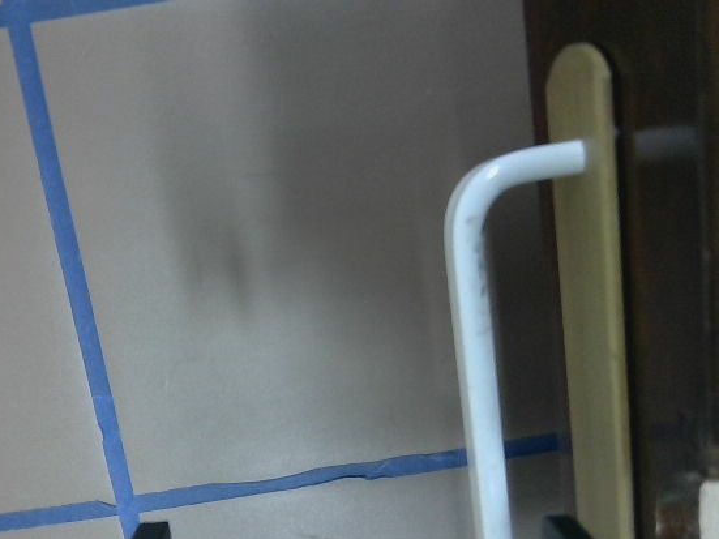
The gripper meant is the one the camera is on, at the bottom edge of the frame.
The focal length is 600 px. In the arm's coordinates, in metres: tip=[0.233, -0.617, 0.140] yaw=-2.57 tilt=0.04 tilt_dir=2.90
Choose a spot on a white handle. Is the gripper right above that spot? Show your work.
White handle: at (471, 393)
Where the gripper would land: (324, 389)
Error right in the image ≈ 0.029 m
Error up in the image ≈ 0.040 m
Image right, in the arm's axes = (cos(yaw), sin(yaw)) = (cos(-2.57), sin(-2.57)) = (-0.841, -0.541)
Image up, in the arm's axes = (-sin(yaw), cos(yaw)) = (0.541, -0.841)
Move = error right * image right + error up * image up = 0.029 * (-0.841, -0.541) + 0.040 * (0.541, -0.841) = (-0.003, -0.049) m
Target = tip + move = (0.233, -0.617) + (-0.003, -0.049) = (0.230, -0.666) m
Distance to move = sqrt((-0.003)^2 + (-0.049)^2) = 0.049 m
Lined up (within 0.02 m)? 0.049 >= 0.02, so no
